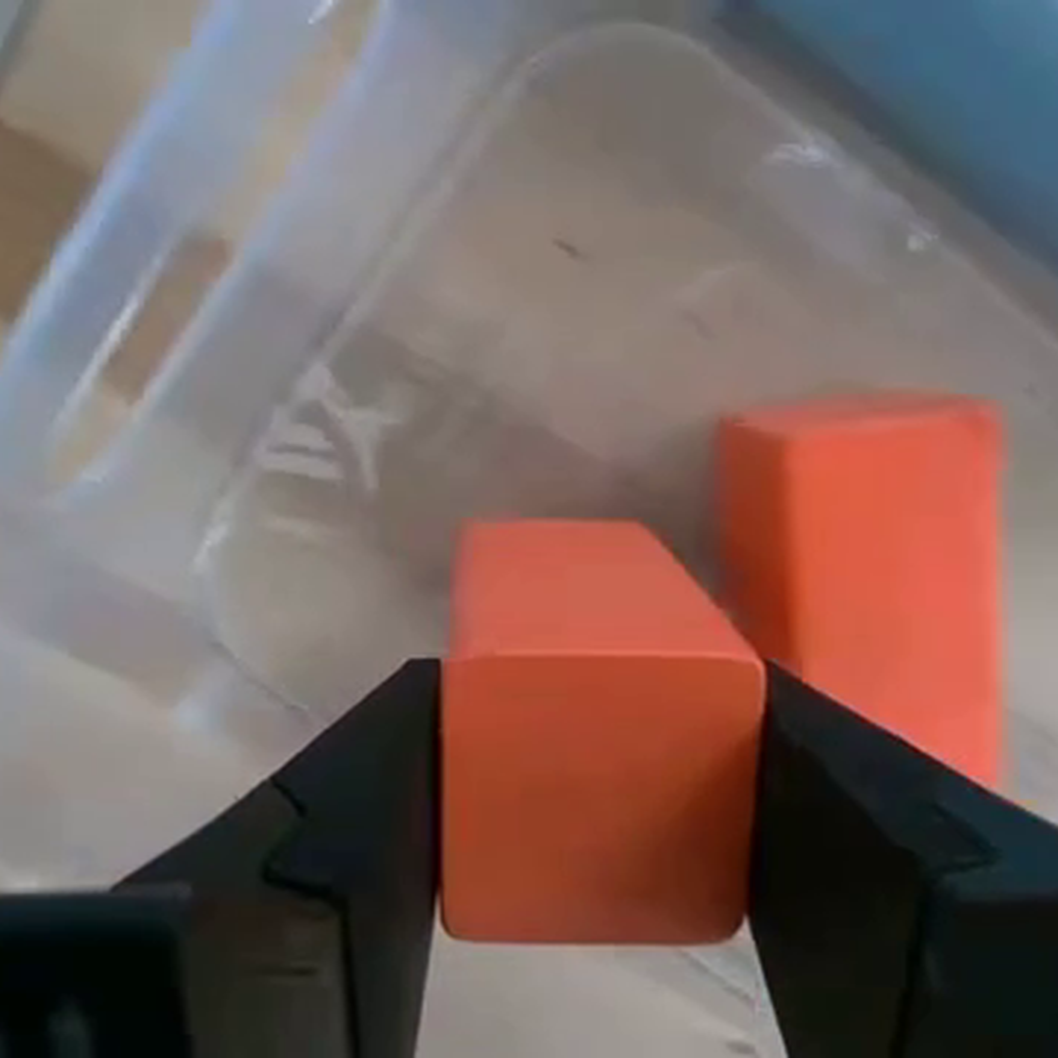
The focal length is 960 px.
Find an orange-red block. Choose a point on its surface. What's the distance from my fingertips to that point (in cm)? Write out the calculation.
Where the fingertips would meet: pixel (586, 693), depth ≈ 10.9 cm
Orange-red block: pixel (606, 680), depth ≈ 8.5 cm
Ahead = object depth - fingertip depth = 8.5 - 10.9 = -2.4 cm
Right of the fingertips ≈ 0.0 cm
Down from the fingertips ≈ -0.5 cm
Straight-line distance = √(ahead² + right² + down²) = √((-2.4)² + 0.0² + (-0.5)²) = 2.5 cm
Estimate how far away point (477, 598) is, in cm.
10.3
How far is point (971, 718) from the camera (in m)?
0.127
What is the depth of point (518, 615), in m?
0.097
